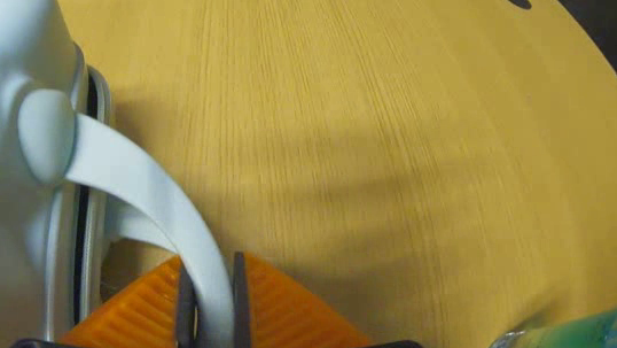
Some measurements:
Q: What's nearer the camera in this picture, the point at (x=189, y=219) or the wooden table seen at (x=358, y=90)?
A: point at (x=189, y=219)
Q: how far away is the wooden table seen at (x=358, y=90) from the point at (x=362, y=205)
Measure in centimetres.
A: 10.0
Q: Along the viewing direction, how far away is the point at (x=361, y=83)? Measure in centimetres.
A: 27.1
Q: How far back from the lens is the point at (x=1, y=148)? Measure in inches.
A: 3.1
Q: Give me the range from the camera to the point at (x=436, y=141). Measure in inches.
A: 10.2
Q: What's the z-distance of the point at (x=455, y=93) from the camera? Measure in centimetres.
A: 28.6
